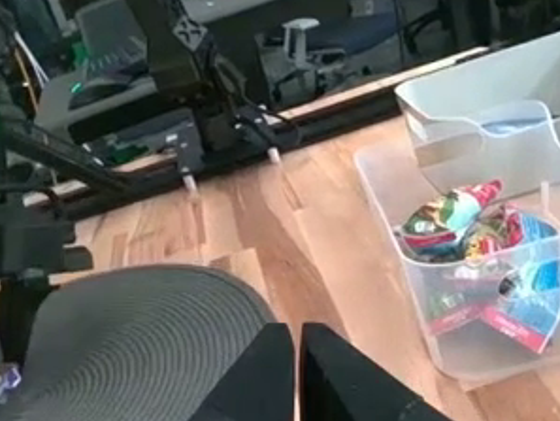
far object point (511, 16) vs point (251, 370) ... point (511, 16)
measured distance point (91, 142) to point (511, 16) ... 119.8 inches
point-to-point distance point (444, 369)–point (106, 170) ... 21.1 inches
